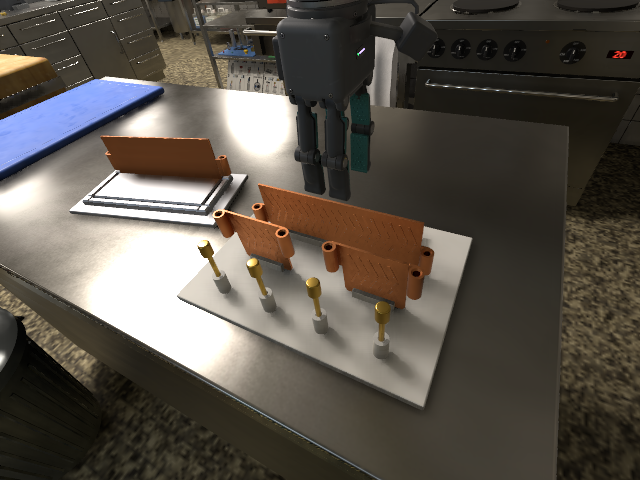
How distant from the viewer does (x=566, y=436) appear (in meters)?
1.034

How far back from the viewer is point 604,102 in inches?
50.39

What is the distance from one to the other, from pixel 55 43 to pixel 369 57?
12.417ft

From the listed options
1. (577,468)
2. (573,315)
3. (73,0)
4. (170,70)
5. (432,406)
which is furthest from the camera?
(170,70)

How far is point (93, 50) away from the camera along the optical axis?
3.153m

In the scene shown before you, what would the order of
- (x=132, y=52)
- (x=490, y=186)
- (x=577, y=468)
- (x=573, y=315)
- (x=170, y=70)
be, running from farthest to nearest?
(x=170, y=70)
(x=132, y=52)
(x=573, y=315)
(x=577, y=468)
(x=490, y=186)

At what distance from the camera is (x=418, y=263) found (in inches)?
16.11

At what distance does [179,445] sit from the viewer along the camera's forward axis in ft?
3.701

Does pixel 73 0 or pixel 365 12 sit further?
pixel 73 0

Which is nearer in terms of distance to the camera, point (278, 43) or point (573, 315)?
point (278, 43)

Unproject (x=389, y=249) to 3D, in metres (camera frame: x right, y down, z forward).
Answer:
(0.085, 0.012, 0.415)

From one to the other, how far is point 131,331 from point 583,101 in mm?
1669

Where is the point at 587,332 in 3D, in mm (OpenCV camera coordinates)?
(997, 345, 1259)

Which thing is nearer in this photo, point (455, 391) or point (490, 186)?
point (455, 391)

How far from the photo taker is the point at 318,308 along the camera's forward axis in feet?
1.143

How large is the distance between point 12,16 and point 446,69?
328.2 cm

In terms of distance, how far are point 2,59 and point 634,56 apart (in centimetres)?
225.2

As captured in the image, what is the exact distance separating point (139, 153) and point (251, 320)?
1.344 feet

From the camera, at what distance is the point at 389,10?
1.500 metres

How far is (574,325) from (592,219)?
68.1 centimetres

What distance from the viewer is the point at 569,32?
1199 millimetres

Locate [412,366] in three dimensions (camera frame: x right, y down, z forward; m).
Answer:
(0.093, 0.127, 0.338)

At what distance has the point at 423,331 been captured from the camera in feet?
1.194
